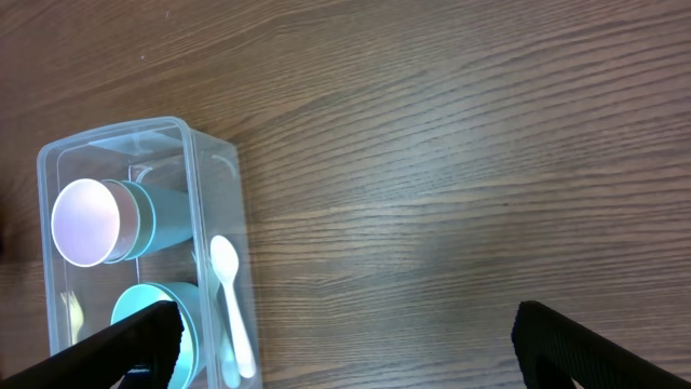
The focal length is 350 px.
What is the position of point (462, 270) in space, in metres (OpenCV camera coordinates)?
(0.114, 0.074, 0.333)

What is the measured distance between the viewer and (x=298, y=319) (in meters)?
0.378

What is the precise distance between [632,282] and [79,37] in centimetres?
69.4

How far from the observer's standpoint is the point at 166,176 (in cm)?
42.4

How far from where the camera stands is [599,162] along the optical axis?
0.303 meters

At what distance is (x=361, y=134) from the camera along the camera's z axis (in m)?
0.363

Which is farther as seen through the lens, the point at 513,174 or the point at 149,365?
the point at 513,174

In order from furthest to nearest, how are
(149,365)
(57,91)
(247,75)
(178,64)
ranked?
1. (57,91)
2. (178,64)
3. (247,75)
4. (149,365)

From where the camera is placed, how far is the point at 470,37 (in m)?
0.335

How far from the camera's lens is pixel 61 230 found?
1.000 ft

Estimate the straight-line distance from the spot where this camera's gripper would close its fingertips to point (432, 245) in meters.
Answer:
0.262

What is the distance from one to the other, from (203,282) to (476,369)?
265 mm

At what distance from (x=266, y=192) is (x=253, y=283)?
0.103 meters

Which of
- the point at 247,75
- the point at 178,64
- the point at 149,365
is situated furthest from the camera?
the point at 178,64

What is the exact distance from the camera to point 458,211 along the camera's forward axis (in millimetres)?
335

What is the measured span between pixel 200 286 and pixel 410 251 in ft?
0.654

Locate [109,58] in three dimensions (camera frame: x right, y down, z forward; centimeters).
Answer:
(-30.7, -17.7, 45.7)

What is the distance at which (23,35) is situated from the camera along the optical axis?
19.77 inches

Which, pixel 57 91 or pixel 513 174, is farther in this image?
pixel 57 91

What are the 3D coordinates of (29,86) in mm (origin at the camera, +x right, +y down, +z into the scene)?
(-448, -152, 497)

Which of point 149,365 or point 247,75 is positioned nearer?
point 149,365

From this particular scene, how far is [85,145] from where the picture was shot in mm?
353

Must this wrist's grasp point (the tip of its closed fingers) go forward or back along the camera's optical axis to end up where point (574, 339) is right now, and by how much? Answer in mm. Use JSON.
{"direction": "back", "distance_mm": 24}

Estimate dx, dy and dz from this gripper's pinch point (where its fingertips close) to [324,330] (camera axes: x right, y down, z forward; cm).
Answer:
(-1.9, 11.0, 27.5)

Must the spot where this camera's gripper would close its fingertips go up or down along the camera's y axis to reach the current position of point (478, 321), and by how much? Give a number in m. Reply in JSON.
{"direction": "down", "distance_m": 0.086}

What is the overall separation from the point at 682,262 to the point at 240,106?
17.42 inches

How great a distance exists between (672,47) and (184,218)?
47.4cm
